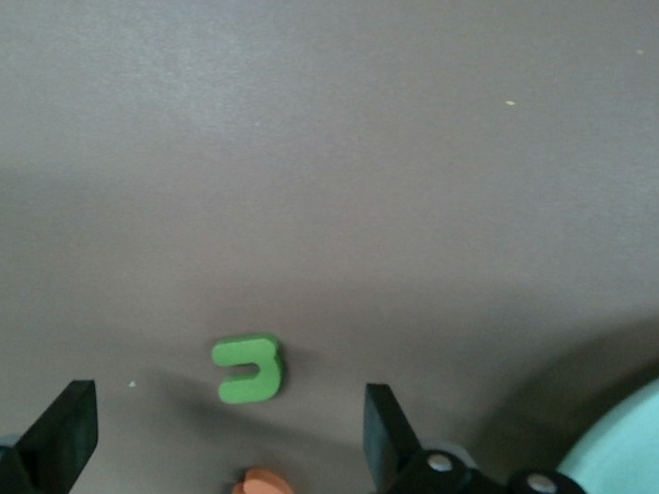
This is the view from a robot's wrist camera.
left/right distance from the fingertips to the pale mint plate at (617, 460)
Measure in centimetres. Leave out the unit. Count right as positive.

+12.7

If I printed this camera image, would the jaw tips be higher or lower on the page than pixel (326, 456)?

higher

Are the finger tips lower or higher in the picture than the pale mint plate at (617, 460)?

higher

